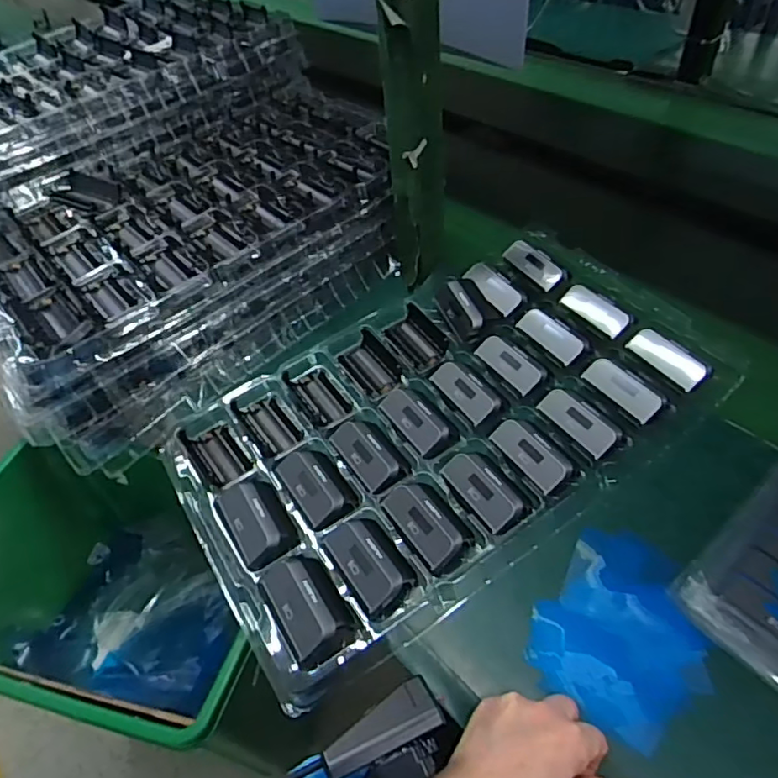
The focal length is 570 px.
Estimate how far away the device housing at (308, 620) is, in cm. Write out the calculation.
Edges: (278, 562), (334, 655)
Real span ≈ 8.3 cm
Span in pixels = √((334 − 278)² + (655 − 562)²) = 109 px
Depth = focal length × real span ÷ span in pixels = 570 × 8.3 ÷ 109 = 43.4 cm
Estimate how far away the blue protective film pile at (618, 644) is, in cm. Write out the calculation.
Edges: (564, 580), (711, 692)
Real span ≈ 13.7 cm
Span in pixels = √((711 − 564)² + (692 − 580)²) = 185 px
Depth = focal length × real span ÷ span in pixels = 570 × 13.7 ÷ 185 = 42.2 cm
